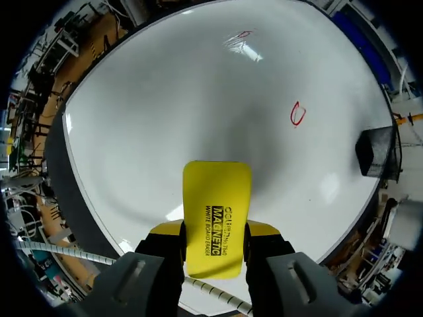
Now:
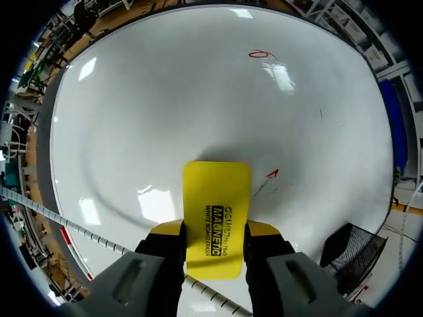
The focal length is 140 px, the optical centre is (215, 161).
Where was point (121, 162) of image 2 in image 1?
[183, 142]
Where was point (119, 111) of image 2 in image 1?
[161, 105]
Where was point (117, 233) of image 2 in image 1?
hidden
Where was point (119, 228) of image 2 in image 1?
hidden
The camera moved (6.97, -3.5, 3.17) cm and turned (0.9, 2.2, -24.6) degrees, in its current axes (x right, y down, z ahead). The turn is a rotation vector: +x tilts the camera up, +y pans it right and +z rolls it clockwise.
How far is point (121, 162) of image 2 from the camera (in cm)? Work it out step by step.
Same point in image 1: (183, 142)
Lens distortion: too large to triangulate
Estimated depth ≈ 12.5 cm
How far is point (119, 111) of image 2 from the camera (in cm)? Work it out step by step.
Same point in image 1: (161, 105)
Lens distortion: too large to triangulate
Estimated depth ≈ 12.4 cm
